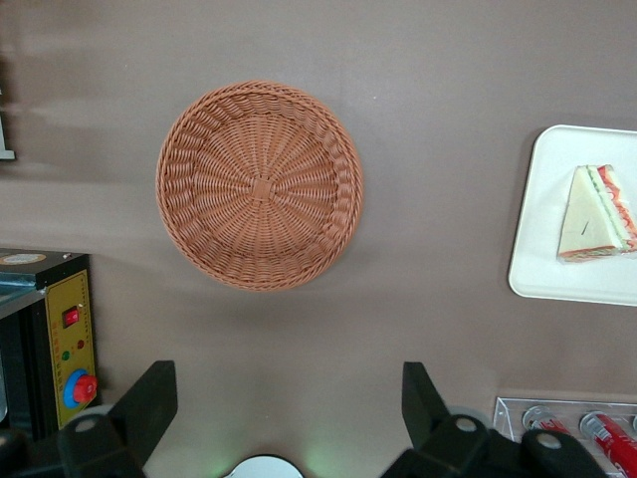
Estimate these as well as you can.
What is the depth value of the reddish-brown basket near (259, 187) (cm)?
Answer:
58.7 centimeters.
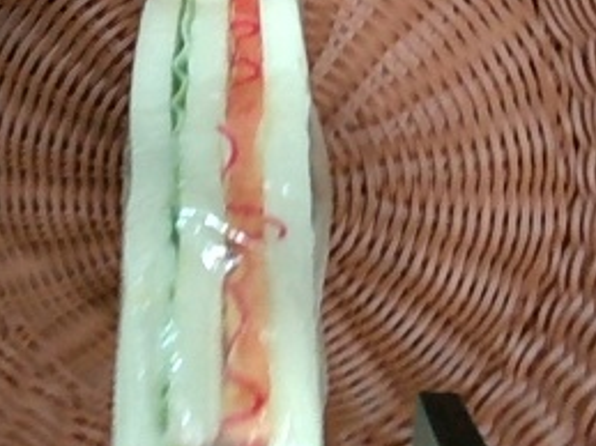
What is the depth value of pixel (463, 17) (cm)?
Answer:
29.2 centimeters.
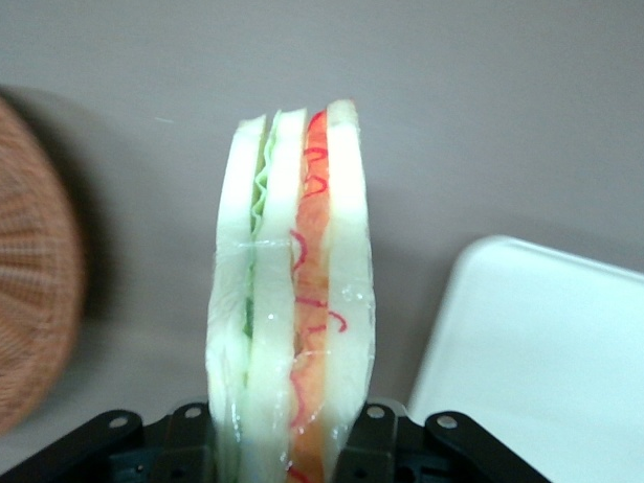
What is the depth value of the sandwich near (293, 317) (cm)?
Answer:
10.7 centimeters.
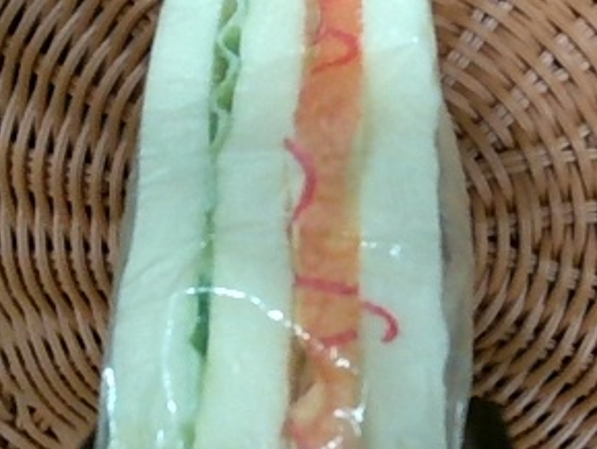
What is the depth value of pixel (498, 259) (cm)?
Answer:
19.3 centimeters.
